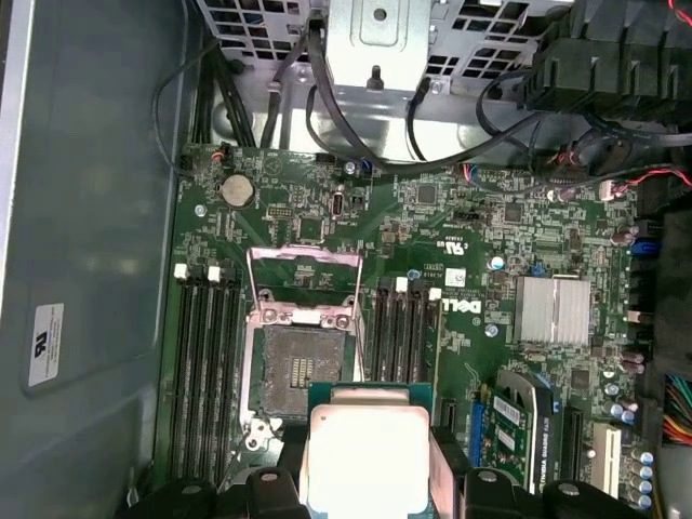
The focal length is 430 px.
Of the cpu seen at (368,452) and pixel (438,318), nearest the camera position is the cpu seen at (368,452).
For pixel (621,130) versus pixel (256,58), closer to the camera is pixel (621,130).
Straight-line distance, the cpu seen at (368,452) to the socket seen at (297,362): 0.13 m.
